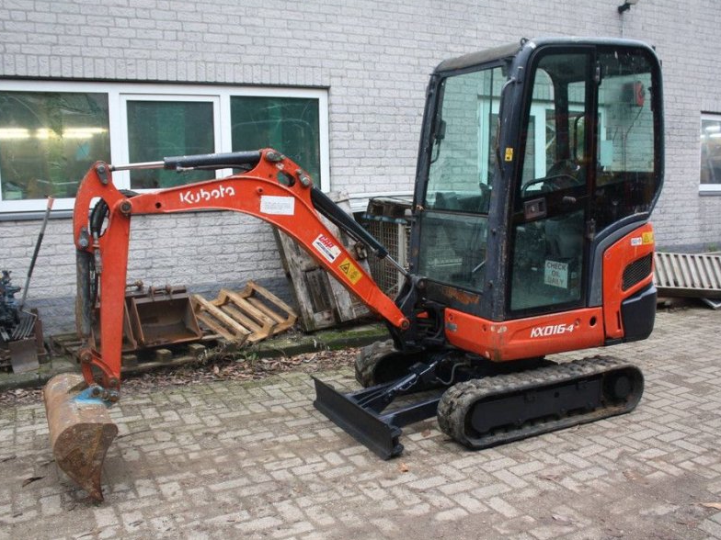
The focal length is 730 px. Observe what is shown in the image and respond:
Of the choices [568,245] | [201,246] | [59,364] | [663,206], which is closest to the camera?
[568,245]

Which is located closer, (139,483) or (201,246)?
(139,483)

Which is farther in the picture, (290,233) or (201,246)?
(201,246)

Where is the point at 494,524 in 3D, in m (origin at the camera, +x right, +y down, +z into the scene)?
(0.71, 1.35, 3.85)

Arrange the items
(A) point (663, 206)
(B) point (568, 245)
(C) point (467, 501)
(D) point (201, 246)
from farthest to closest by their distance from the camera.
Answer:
(A) point (663, 206), (D) point (201, 246), (B) point (568, 245), (C) point (467, 501)

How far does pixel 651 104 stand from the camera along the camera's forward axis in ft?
17.5

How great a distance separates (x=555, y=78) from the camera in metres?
4.87

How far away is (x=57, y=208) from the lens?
284 inches

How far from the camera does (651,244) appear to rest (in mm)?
5454

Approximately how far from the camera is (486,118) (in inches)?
198

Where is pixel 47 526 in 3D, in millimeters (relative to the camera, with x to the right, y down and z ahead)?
(-1658, 1361, 3863)

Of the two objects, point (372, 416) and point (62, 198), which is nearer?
point (372, 416)

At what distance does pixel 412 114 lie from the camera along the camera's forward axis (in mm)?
8940

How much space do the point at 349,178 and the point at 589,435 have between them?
4.50 metres

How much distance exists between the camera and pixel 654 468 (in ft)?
14.9

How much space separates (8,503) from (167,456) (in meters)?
0.98

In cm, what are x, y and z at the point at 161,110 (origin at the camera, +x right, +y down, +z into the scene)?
(-209, -167, 764)

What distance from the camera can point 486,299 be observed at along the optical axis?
16.0 feet

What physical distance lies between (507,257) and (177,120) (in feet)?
14.4

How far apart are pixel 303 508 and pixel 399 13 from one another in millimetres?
6472

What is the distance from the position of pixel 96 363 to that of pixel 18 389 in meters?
2.34

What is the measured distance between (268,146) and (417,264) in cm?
320

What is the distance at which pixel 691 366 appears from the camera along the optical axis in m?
6.85
